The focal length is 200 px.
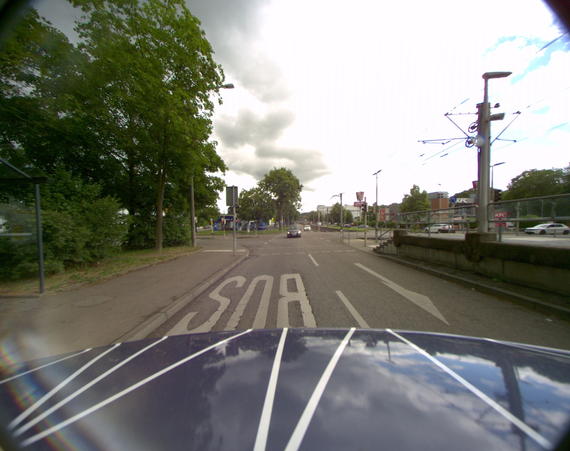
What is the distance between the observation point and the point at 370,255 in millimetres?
9901

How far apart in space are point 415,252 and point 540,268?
3.73m

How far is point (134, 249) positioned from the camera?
1177 cm

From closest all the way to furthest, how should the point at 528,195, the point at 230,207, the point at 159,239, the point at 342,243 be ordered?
the point at 230,207 → the point at 159,239 → the point at 342,243 → the point at 528,195

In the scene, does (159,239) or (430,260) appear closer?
(430,260)

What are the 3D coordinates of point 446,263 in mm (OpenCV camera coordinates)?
(4663, 1026, 5829)

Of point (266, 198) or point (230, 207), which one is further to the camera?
point (266, 198)

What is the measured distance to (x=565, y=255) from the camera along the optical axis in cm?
342

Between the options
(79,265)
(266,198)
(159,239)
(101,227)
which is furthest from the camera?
(266,198)

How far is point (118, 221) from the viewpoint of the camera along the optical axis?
23.2ft

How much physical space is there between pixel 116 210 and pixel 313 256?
8.28 meters

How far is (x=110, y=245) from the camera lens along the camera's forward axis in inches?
277

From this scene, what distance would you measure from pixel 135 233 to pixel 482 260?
15099 millimetres

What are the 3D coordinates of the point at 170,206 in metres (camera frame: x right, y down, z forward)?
(-7.90, -1.49, 13.68)

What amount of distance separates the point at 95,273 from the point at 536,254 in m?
11.0

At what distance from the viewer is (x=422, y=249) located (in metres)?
6.69

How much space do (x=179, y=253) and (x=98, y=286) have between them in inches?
248

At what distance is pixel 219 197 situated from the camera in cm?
1907

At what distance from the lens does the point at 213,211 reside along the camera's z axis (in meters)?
44.3

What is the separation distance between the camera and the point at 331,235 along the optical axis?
85.8 feet

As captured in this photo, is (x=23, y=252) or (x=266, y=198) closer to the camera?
(x=23, y=252)

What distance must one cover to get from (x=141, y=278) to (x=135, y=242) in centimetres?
682

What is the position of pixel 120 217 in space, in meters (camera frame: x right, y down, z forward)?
(-5.57, -0.35, 6.75)
